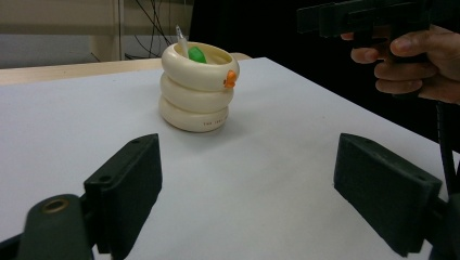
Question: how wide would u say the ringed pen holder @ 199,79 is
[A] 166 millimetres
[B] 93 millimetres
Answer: B

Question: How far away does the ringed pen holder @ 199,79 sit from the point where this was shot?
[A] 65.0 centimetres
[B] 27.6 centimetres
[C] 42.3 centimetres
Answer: B

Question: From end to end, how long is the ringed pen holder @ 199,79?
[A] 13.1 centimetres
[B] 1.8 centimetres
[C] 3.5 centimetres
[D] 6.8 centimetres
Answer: A

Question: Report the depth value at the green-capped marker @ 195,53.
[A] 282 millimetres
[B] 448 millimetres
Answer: A

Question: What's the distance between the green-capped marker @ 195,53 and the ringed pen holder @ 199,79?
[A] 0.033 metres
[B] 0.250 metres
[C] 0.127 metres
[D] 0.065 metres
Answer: A

